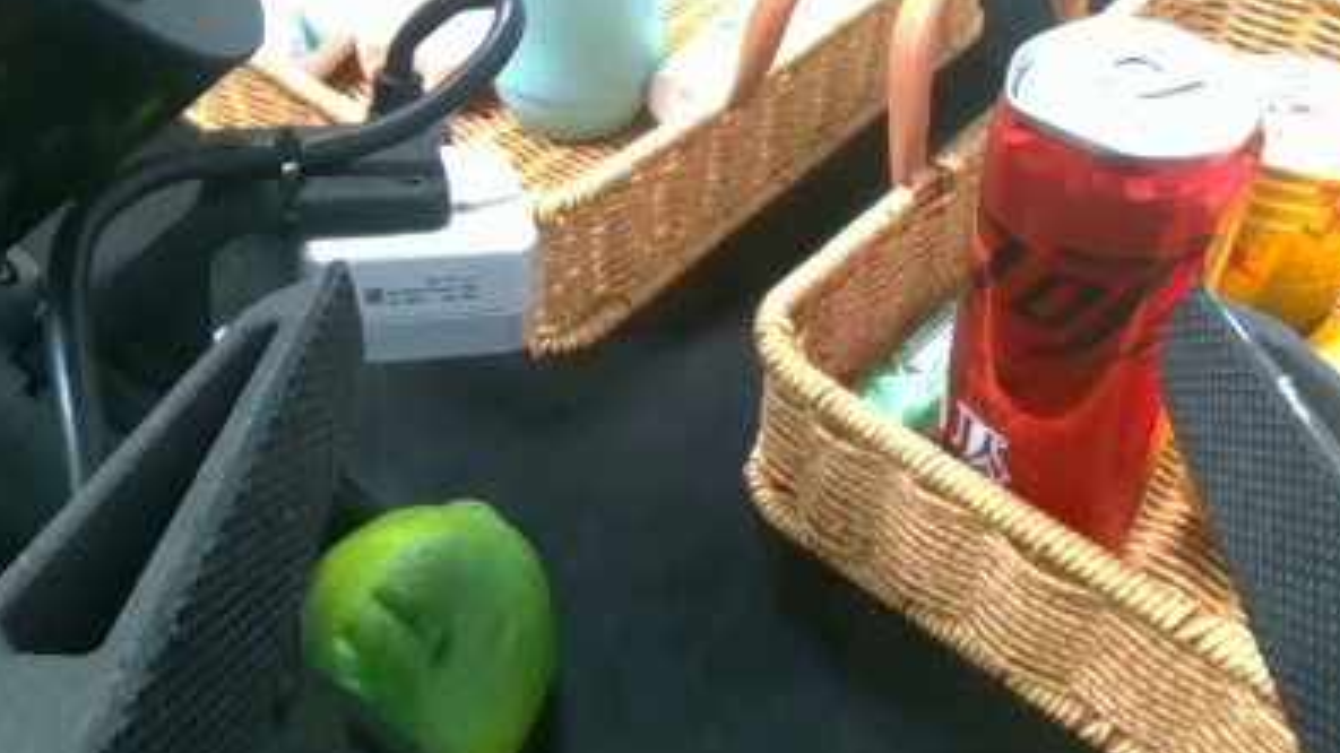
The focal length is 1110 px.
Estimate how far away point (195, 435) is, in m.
0.101
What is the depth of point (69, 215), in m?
0.177
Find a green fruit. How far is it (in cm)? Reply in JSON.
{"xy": [425, 608], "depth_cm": 25.5}
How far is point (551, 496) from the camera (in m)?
0.347
